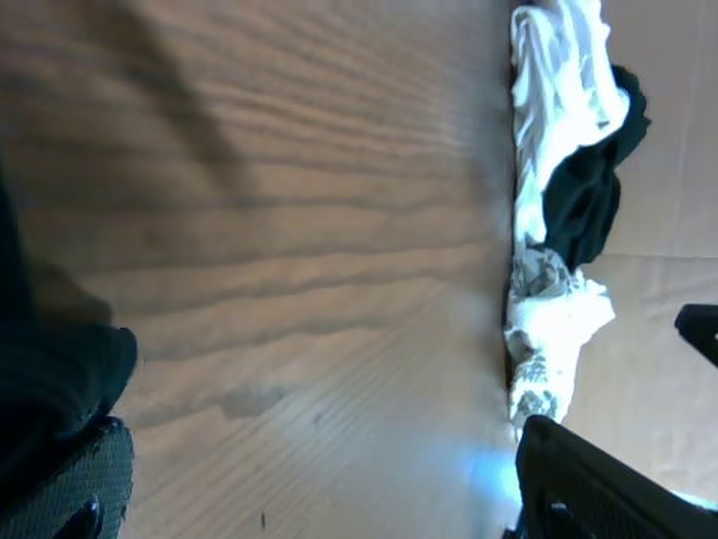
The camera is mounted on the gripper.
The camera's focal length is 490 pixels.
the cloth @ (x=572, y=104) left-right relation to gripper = right
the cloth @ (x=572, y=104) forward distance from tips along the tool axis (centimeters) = 35.6
